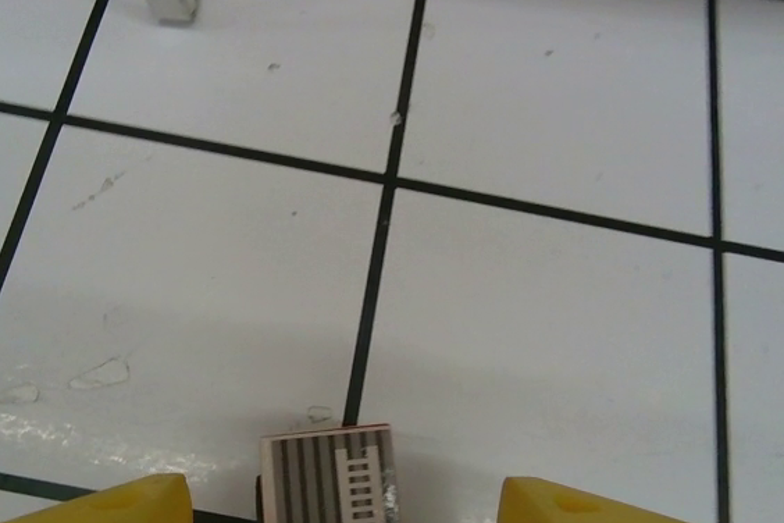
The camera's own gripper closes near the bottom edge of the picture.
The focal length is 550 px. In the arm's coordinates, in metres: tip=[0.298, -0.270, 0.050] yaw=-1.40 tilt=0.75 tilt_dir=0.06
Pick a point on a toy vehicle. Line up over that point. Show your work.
Toy vehicle: pixel (328, 487)
Going straight down, the gripper lands at: (339, 499)
Offset right in the picture ≈ -0.003 m
Offset up in the picture ≈ 0.001 m
Picture right, in the arm's axes = (cos(yaw), sin(yaw)) = (cos(-1.40), sin(-1.40)) = (0.170, -0.985)
Picture up, in the arm's axes = (-sin(yaw), cos(yaw)) = (0.985, 0.170)
Move = offset right * picture right + offset up * picture up = -0.003 * (0.170, -0.985) + 0.001 * (0.985, 0.170) = (0.000, 0.003) m
Target = tip + move = (0.298, -0.270) + (0.000, 0.003) = (0.298, -0.267) m
Distance to move = sqrt(0.000^2 + 0.003^2) = 0.003 m
Lined up before the move (within 0.02 m)? 0.003 < 0.02, so yes
